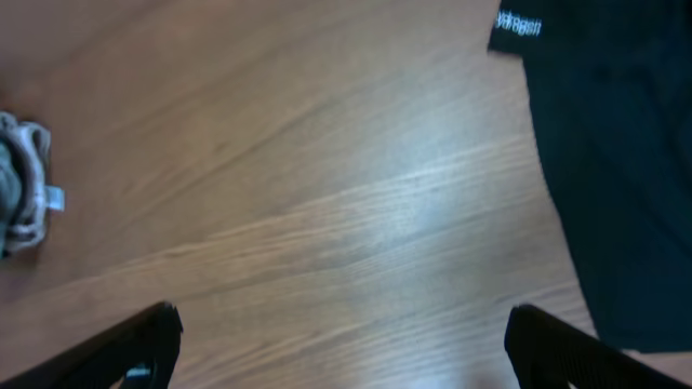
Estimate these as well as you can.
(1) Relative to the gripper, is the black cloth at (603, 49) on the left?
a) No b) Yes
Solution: a
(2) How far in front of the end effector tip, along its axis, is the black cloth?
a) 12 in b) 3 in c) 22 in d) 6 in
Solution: a
